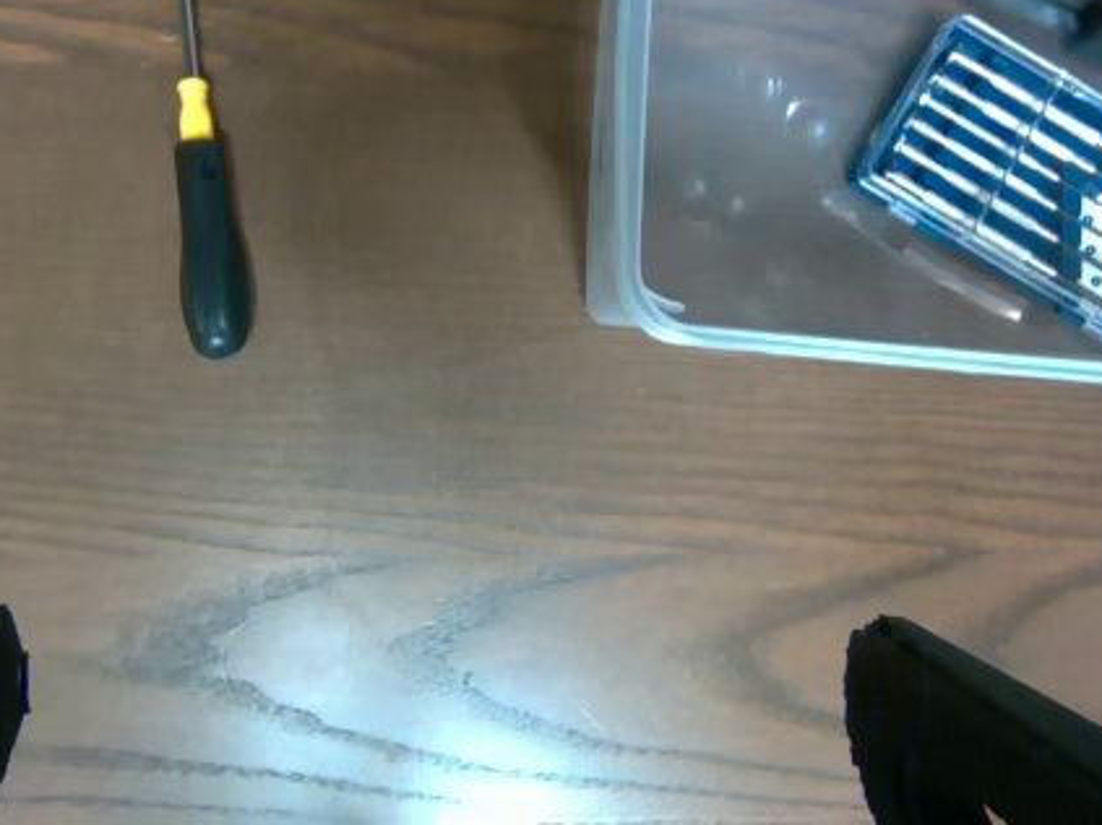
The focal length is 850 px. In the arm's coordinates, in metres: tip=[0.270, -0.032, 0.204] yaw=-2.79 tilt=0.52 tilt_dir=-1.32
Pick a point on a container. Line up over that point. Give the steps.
Container: pixel (782, 9)
Spot straight below the gripper: (399, 483)
Offset right in the picture ≈ 0.144 m
Offset up in the picture ≈ 0.183 m
Picture right, in the arm's axes = (cos(yaw), sin(yaw)) = (cos(-2.79), sin(-2.79)) = (-0.939, -0.344)
Picture up, in the arm's axes = (-sin(yaw), cos(yaw)) = (0.344, -0.939)
Move = offset right × picture right + offset up × picture up = 0.144 × (-0.939, -0.344) + 0.183 × (0.344, -0.939) = (-0.072, -0.221) m
Target = tip + move = (0.270, -0.032) + (-0.072, -0.221) = (0.198, -0.253) m
Distance to move = √((-0.072)² + (-0.221)²) = 0.232 m
Lined up to begin with (within 0.02 m)? 0.232 ≥ 0.02, so no
